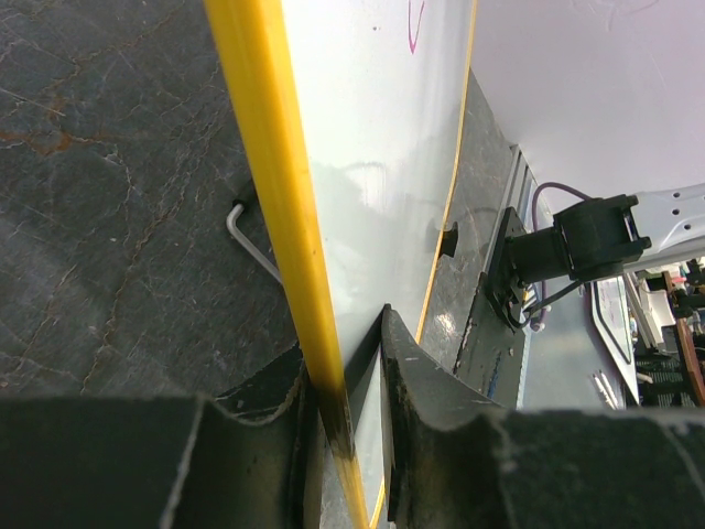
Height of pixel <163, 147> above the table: 0 millimetres
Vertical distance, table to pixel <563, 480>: 181 millimetres
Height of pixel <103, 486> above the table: 157 millimetres
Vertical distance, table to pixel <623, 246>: 136 millimetres
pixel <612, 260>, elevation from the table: 123 millimetres
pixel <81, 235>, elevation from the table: 0 millimetres
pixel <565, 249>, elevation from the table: 80 millimetres
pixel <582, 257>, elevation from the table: 96 millimetres
